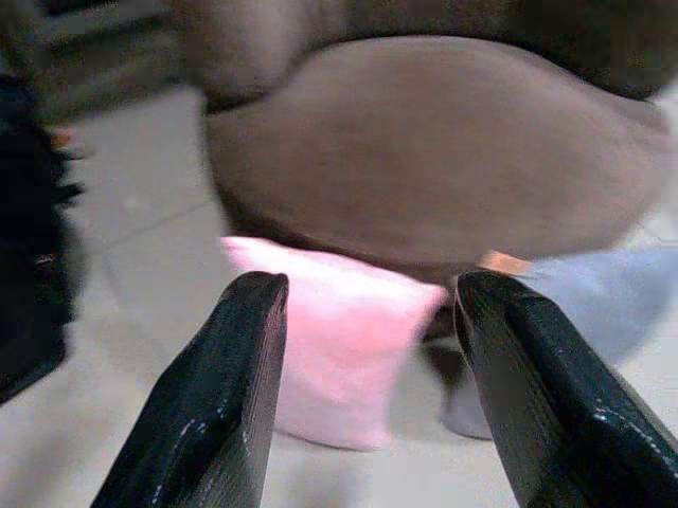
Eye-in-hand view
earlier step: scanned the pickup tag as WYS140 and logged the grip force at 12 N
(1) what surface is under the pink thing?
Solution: floor
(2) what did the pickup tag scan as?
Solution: WYS140
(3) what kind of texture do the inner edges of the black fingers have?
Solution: they have fine ridges running across them.
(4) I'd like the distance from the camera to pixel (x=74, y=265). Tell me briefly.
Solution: Close to 36.6 inches.
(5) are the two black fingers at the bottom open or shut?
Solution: they're open, with a gap between them.
